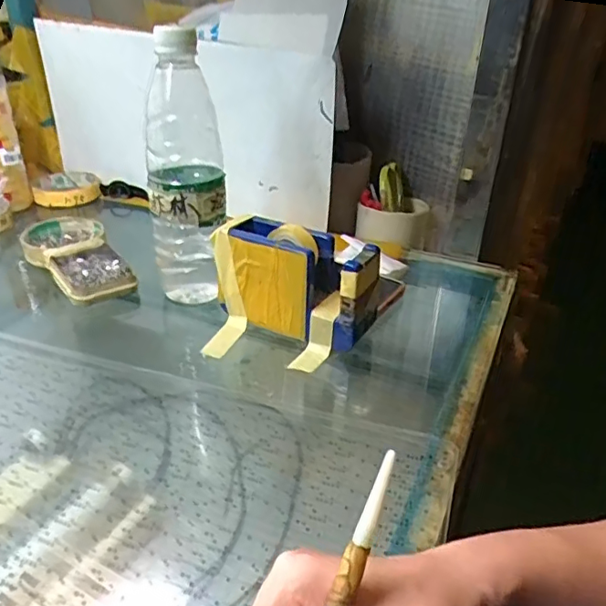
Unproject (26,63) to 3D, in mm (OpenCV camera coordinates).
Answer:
(-366, -316, 741)

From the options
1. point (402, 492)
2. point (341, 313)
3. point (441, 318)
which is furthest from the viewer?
point (441, 318)

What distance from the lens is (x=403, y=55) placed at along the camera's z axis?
2.173 ft

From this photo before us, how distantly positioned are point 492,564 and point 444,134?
52.1 centimetres

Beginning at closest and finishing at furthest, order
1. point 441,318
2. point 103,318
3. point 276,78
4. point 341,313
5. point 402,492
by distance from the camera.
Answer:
point 402,492
point 341,313
point 276,78
point 441,318
point 103,318

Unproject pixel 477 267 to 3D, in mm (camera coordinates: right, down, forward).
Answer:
(186, -37, 598)

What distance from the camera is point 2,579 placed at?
278 mm

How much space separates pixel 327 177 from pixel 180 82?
0.213 m

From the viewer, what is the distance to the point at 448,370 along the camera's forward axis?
67.9 cm

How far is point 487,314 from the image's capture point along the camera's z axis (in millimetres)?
518

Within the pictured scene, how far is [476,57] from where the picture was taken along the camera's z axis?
58.1 cm

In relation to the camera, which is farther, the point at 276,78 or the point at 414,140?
the point at 414,140

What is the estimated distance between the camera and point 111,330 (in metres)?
0.819

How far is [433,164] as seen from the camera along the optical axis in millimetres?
680

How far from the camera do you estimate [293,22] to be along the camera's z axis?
71.1 centimetres

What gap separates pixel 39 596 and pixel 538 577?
0.755ft

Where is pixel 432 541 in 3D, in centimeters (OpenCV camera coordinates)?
(7.1, 13.1, 30.7)

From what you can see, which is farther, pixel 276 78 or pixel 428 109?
pixel 428 109

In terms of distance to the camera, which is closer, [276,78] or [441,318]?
[276,78]

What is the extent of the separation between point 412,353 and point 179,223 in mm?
358

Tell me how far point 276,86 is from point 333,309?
275 millimetres

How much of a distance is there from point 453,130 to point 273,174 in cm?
21.2

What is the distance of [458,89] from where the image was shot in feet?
2.082
